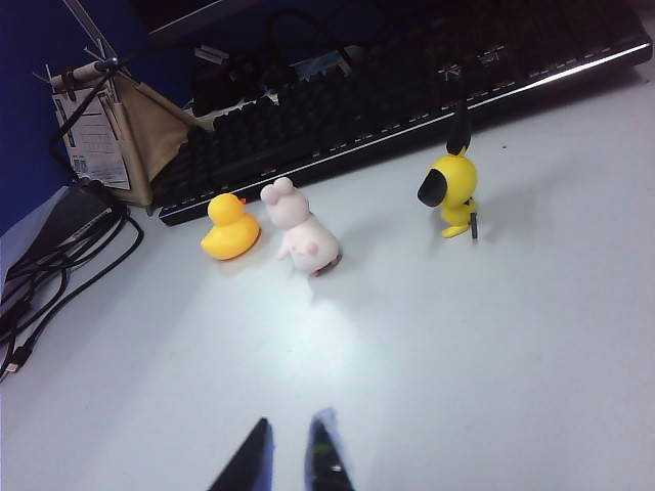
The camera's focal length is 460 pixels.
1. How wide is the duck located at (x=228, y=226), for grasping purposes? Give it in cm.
The duck located at (x=228, y=226): about 4.5 centimeters.
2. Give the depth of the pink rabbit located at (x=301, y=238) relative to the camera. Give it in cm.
It's roughly 30.7 centimeters from the lens.
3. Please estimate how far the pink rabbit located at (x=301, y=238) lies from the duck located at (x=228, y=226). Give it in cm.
Around 9.4 centimeters.
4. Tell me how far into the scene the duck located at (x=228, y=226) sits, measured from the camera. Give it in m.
0.376 meters.
